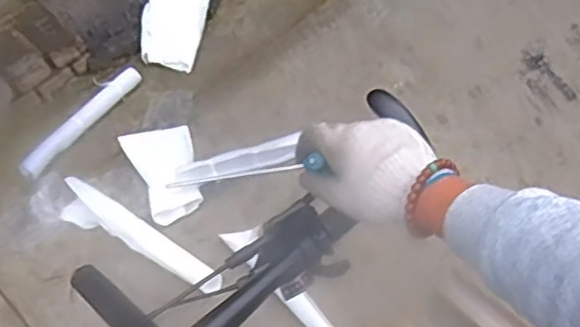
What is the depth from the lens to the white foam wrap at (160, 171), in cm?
190.4
